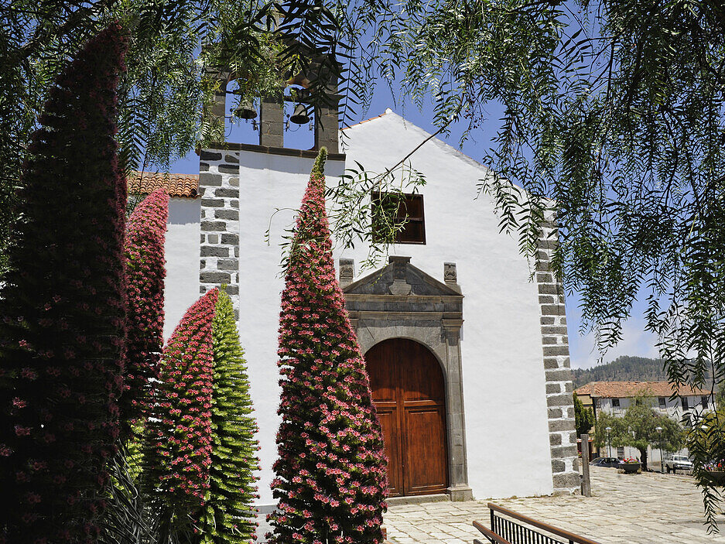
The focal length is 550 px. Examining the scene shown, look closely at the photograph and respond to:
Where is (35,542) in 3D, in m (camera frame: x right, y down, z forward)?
(-0.86, 0.71, 1.46)

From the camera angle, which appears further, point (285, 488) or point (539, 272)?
point (539, 272)

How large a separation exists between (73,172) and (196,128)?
2.65 feet

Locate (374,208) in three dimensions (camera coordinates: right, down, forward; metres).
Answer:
(0.05, -0.26, 2.21)

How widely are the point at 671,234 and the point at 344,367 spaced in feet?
8.11

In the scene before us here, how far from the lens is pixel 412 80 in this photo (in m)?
2.21

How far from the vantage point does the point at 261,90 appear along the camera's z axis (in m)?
2.42

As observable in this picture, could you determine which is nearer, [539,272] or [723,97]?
[723,97]

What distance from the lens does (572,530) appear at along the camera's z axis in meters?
6.95

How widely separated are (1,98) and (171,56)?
0.91m

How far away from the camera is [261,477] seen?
313 inches

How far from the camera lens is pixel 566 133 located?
7.35ft

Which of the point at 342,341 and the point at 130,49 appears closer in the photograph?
the point at 130,49

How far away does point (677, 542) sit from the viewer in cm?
681

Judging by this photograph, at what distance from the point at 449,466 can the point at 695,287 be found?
810 cm

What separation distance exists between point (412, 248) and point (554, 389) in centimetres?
361

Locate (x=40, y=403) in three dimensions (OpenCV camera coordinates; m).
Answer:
(-0.90, 0.37, 1.57)

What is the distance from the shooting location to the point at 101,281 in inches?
67.0

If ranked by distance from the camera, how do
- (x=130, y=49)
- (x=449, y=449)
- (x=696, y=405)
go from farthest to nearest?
(x=449, y=449) > (x=130, y=49) > (x=696, y=405)

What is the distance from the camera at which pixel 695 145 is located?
89.0 inches

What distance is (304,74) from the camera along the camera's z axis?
1357mm

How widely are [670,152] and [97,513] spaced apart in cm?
245

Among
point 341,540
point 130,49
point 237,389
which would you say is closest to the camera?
point 130,49
